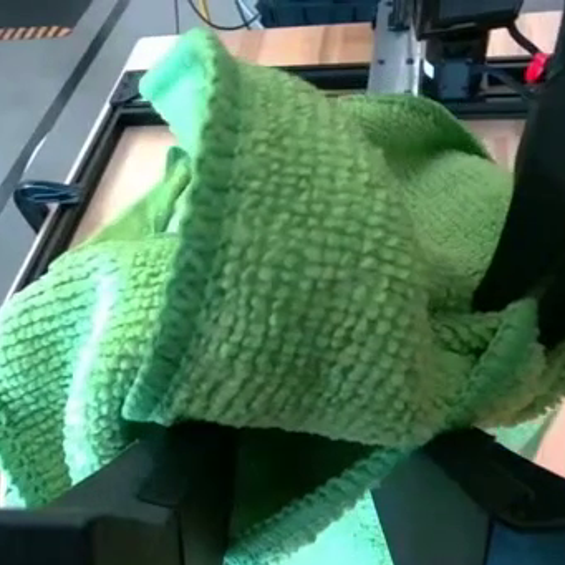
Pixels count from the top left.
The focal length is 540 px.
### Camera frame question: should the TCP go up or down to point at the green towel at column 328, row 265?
up

